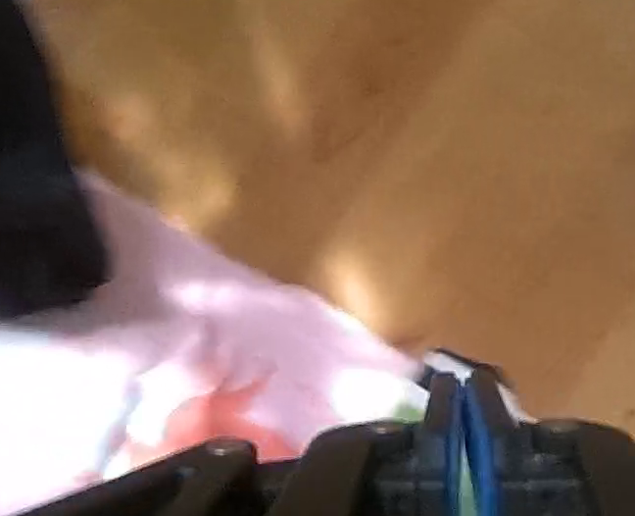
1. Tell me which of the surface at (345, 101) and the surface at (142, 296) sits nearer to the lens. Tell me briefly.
The surface at (142, 296), by the look of it.
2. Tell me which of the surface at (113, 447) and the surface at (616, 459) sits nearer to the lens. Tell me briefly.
The surface at (616, 459), by the look of it.
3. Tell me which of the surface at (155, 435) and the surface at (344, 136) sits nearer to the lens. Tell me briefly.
The surface at (155, 435), by the look of it.
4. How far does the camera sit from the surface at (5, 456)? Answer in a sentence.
It's about 28 centimeters away.
